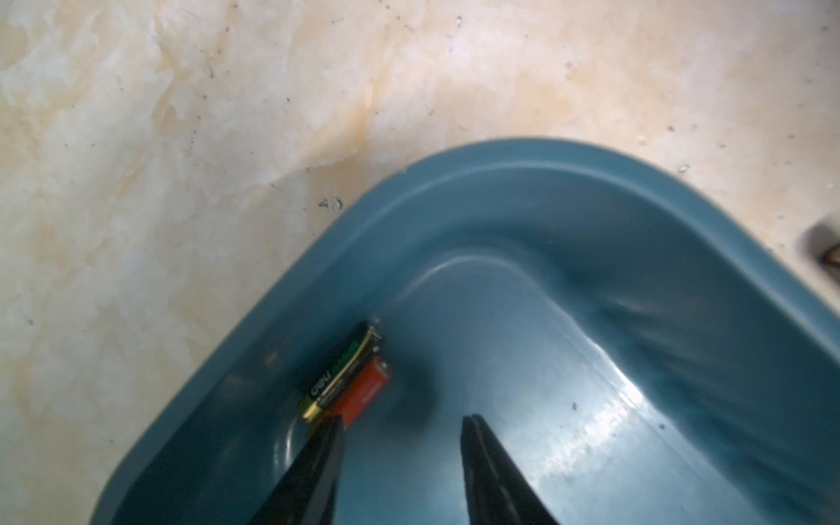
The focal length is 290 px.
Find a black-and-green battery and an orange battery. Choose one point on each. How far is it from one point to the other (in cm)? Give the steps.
Black-and-green battery: pixel (365, 341), depth ~ 11.3 cm
Orange battery: pixel (374, 376), depth ~ 11.4 cm
Offset across the image ~ 1.3 cm
Depth offset = 11.4 - 11.3 = 0.1 cm
Total distance = sqrt(offset across the image**2 + depth offset**2) = sqrt(1.3**2 + 0.1**2) = 1.3 cm
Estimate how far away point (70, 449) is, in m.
0.144
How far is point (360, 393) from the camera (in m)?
0.114
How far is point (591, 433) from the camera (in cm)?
11.1
